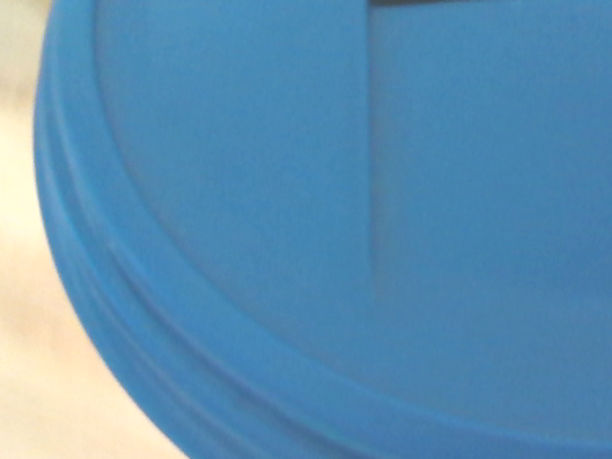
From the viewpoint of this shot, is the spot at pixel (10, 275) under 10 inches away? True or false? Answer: False.
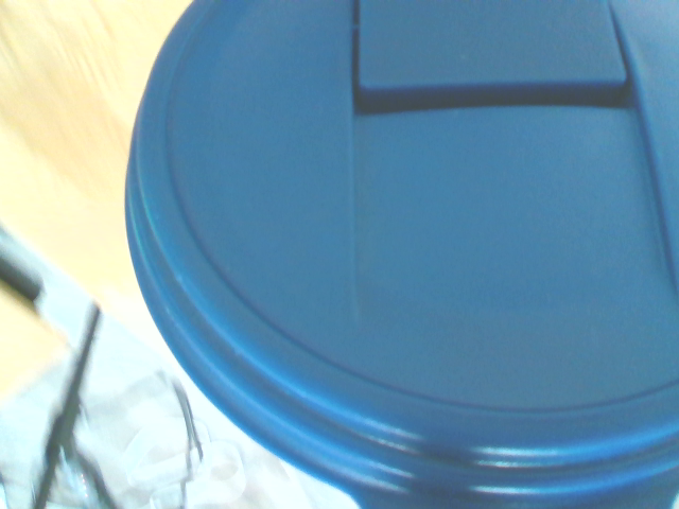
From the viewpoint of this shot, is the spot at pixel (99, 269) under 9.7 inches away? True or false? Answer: False.
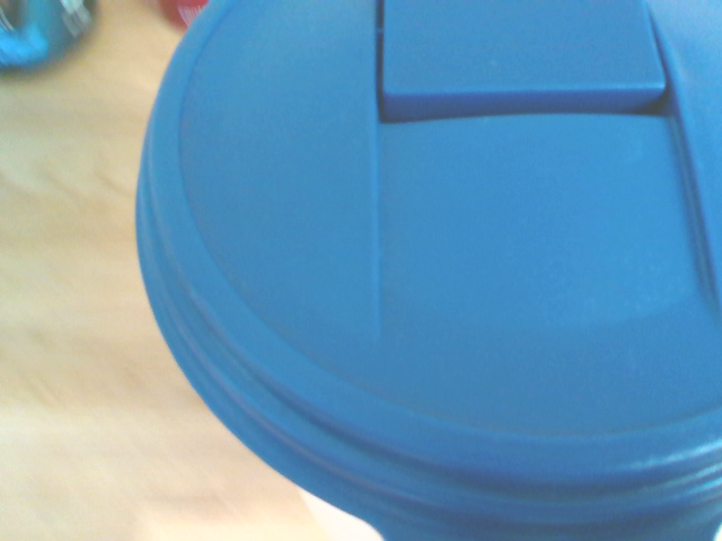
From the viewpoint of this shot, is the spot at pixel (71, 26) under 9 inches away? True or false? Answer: False.
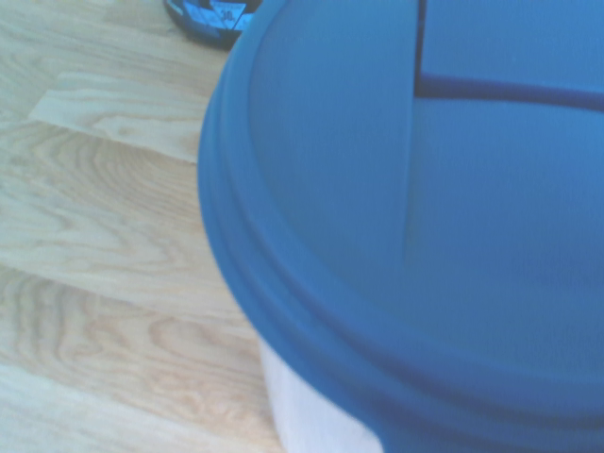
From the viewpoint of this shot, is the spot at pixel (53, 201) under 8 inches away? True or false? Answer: False.
